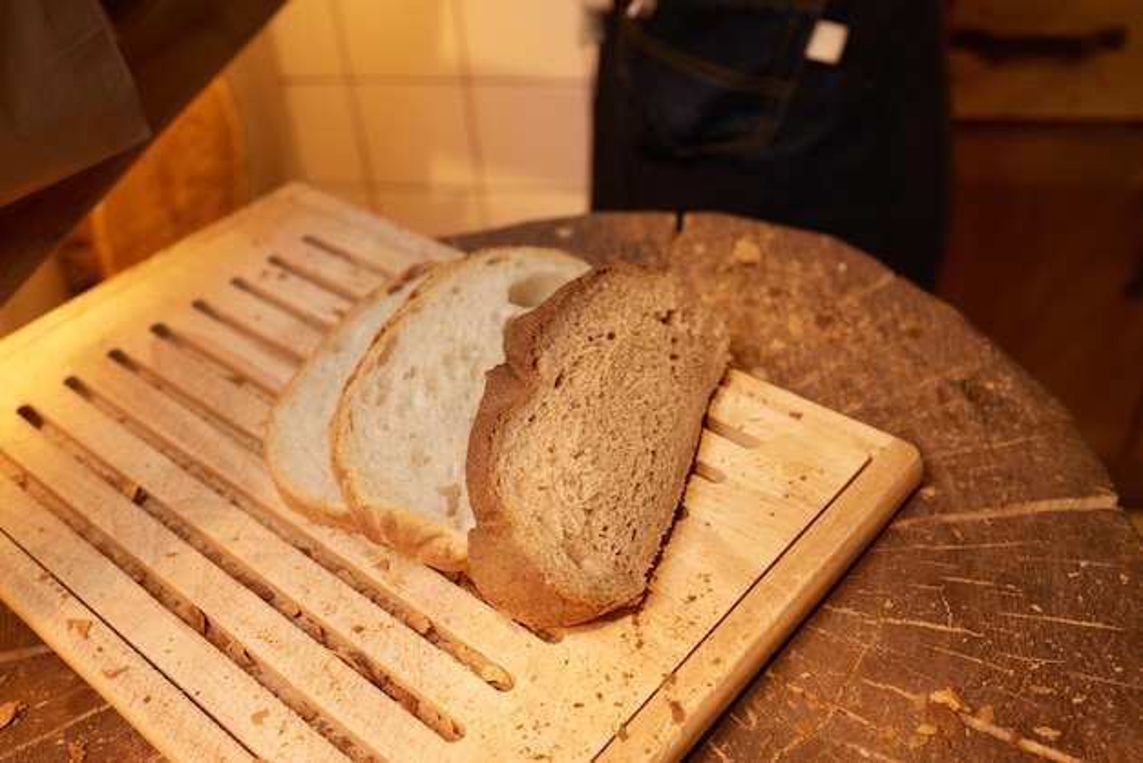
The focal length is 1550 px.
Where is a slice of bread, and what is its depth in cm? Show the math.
Position in the image: (588, 444)
Endpoints: (526, 623), (650, 272)
Apparent size = √((650 − 526)² + (623 − 272)²) = 372 px
True size ≈ 14.0 cm
Depth = focal length × true size ÷ apparent size = 1550 × 14.0 ÷ 372 = 58.3 cm
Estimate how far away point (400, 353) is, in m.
0.634
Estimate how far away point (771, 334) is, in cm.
70.3
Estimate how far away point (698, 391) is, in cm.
63.0
